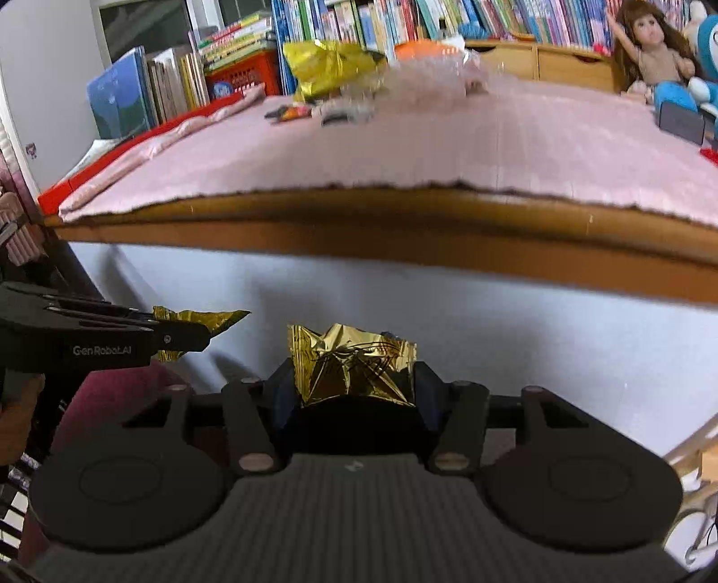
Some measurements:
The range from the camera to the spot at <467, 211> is 0.177 meters.
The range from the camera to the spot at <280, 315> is 0.390 meters.
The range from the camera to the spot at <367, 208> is 0.200 meters.
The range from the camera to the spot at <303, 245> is 0.267 meters.
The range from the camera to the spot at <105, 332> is 0.113 meters.
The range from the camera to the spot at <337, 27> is 0.628 meters.
